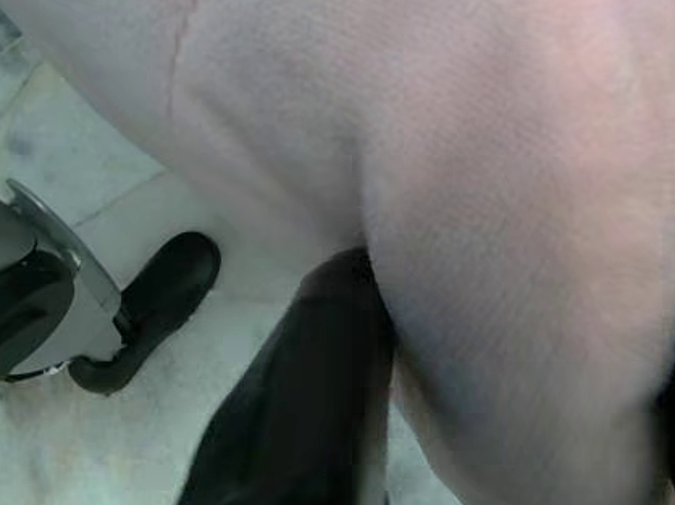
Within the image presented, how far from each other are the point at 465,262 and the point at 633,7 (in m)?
0.030

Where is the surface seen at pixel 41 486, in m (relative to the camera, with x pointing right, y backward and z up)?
(-0.303, -0.716, -0.240)

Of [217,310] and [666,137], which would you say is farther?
[217,310]

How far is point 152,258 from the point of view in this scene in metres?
0.671

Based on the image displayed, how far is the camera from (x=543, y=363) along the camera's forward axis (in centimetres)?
6.6

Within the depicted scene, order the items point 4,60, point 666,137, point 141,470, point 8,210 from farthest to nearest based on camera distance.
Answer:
point 4,60, point 141,470, point 8,210, point 666,137

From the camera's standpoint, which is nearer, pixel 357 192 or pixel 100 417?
pixel 357 192

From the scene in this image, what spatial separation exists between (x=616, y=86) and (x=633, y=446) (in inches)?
1.54

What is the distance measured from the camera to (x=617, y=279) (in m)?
0.060

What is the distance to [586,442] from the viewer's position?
70mm

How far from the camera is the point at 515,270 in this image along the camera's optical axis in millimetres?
63

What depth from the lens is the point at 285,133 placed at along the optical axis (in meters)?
0.079

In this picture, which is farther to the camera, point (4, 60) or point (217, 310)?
point (4, 60)

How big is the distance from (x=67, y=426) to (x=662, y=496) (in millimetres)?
730

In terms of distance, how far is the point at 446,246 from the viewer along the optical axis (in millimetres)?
67

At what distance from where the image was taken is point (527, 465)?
0.249 feet

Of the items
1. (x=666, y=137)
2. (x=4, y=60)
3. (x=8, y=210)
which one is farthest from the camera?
(x=4, y=60)

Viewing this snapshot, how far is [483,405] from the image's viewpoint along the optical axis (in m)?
0.074

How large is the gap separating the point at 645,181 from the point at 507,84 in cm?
1.6

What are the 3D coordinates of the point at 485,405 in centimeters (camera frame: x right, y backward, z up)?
(1.7, -7.4, -1.7)

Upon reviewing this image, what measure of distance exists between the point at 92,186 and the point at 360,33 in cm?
73.8

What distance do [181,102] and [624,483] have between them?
7.3cm

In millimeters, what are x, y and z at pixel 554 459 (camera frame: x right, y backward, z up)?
(25, -73, -23)
